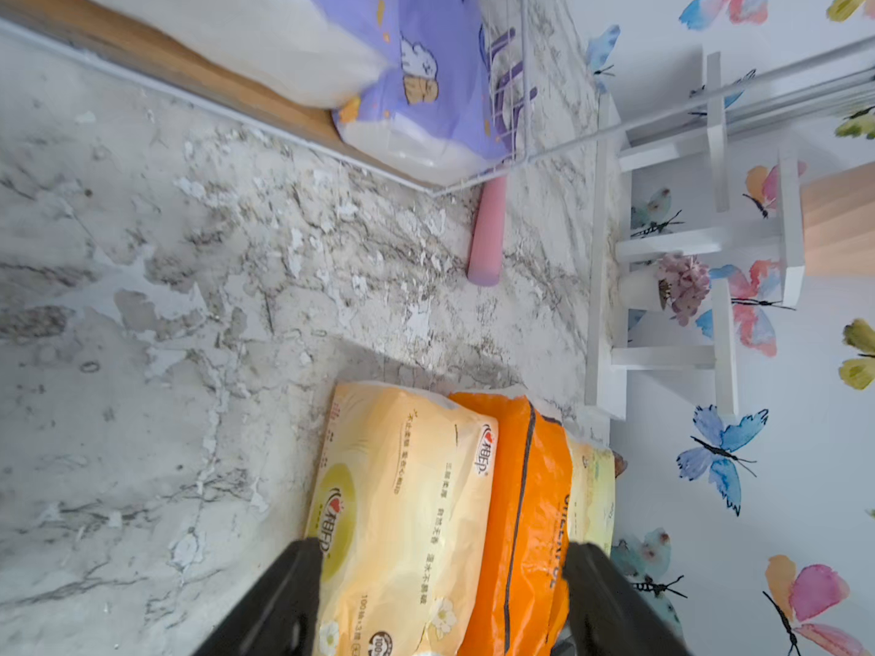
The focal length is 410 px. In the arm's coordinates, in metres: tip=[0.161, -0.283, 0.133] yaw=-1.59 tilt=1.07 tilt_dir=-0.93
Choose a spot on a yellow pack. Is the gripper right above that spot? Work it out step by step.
Yellow pack: at (406, 464)
Spot straight below the gripper: (187, 482)
Gap right in the image ≈ 0.072 m
Gap up in the image ≈ 0.000 m
Image right, in the arm's axes = (cos(yaw), sin(yaw)) = (cos(-1.59), sin(-1.59)) = (-0.019, -1.000)
Image up, in the arm's axes = (-sin(yaw), cos(yaw)) = (1.000, -0.019)
Move = gap right × image right + gap up × image up = 0.072 × (-0.019, -1.000) + 0.000 × (1.000, -0.019) = (-0.001, -0.072) m
Target = tip + move = (0.161, -0.283) + (-0.001, -0.072) = (0.160, -0.355) m
Length of the move = √((-0.001)² + (-0.072)²) = 0.072 m
Lined up (within 0.02 m)? 0.072 ≥ 0.02, so no
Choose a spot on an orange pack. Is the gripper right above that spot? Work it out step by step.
Orange pack: at (520, 605)
Spot straight below the gripper: (187, 482)
Gap right in the image ≈ 0.155 m
Gap up in the image ≈ -0.086 m
Image right, in the arm's axes = (cos(yaw), sin(yaw)) = (cos(-1.59), sin(-1.59)) = (-0.019, -1.000)
Image up, in the arm's axes = (-sin(yaw), cos(yaw)) = (1.000, -0.019)
Move = gap right × image right + gap up × image up = 0.155 × (-0.019, -1.000) + (-0.086) × (1.000, -0.019) = (-0.089, -0.153) m
Target = tip + move = (0.161, -0.283) + (-0.089, -0.153) = (0.072, -0.436) m
Length of the move = √((-0.089)² + (-0.153)²) = 0.177 m
Lined up (within 0.02 m)? 0.177 ≥ 0.02, so no
